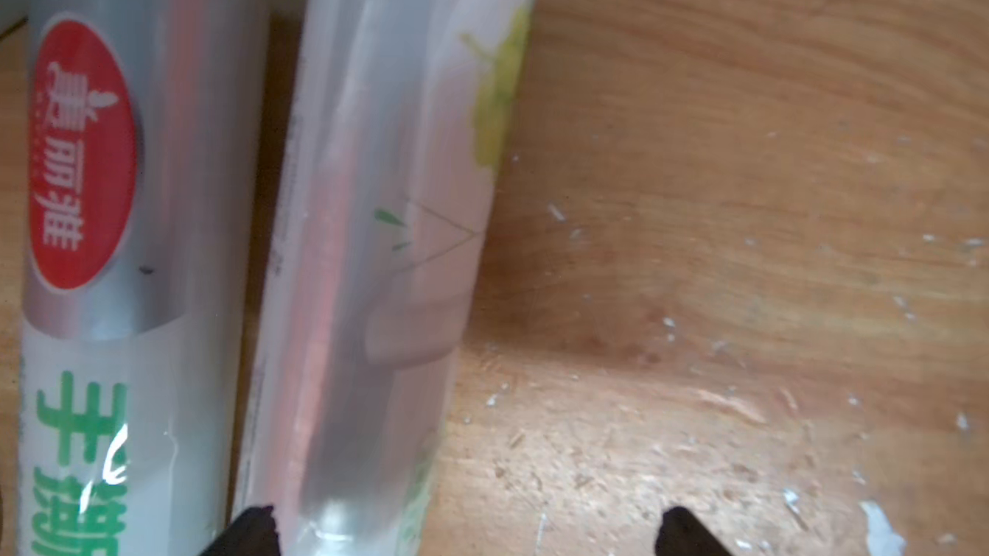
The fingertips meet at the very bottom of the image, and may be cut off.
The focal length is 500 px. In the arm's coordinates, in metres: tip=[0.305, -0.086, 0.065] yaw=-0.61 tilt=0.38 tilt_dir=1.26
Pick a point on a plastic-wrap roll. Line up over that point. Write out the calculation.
Plastic-wrap roll: at (149, 22)
Spot straight below the gripper: (477, 410)
Offset right in the picture ~ -0.063 m
Offset up in the picture ~ 0.092 m
Picture right, in the arm's axes = (cos(yaw), sin(yaw)) = (cos(-0.61), sin(-0.61)) = (0.820, -0.573)
Picture up, in the arm's axes = (-sin(yaw), cos(yaw)) = (0.573, 0.820)
Move = offset right * picture right + offset up * picture up = -0.063 * (0.820, -0.573) + 0.092 * (0.573, 0.820) = (0.001, 0.112) m
New position = tip + move = (0.305, -0.086) + (0.001, 0.112) = (0.306, 0.026) m
Length of the move = sqrt(0.001**2 + 0.112**2) = 0.112 m
Lined up before moving (within 0.02 m)? 0.112 >= 0.02, so no
